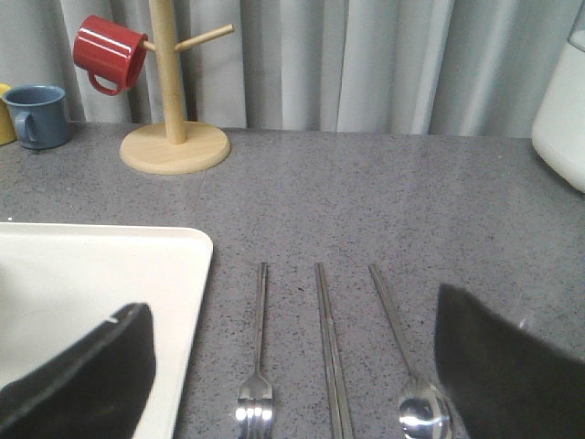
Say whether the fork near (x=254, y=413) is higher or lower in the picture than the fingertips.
lower
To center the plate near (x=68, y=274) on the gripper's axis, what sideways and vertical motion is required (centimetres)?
left by 21.0 centimetres; down by 13.3 centimetres
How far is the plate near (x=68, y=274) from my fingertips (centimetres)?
about 36.9 centimetres
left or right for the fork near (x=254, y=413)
left
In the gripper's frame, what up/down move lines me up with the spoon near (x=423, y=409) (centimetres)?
down by 17.6 centimetres
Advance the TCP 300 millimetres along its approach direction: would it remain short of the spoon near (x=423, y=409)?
no
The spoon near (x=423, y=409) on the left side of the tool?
no
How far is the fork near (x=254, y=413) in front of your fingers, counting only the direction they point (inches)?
about 5.7 inches
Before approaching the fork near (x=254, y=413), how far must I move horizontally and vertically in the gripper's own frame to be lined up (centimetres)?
left by 2.8 centimetres; down by 17.1 centimetres
